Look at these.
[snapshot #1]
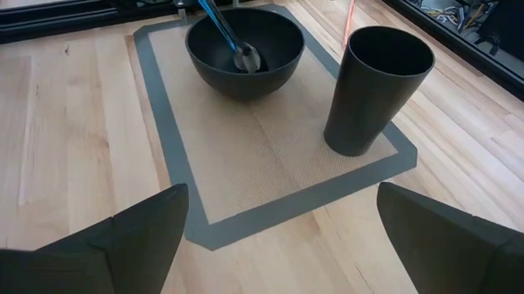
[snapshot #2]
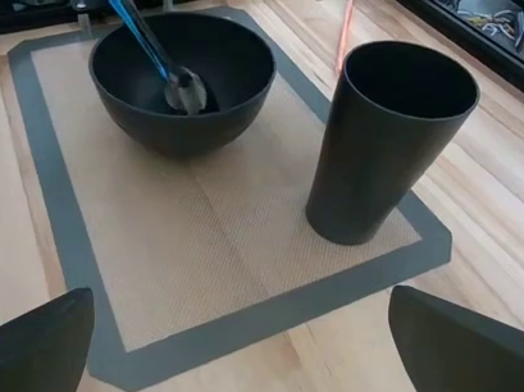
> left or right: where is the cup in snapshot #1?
Right.
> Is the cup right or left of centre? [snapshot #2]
Right.
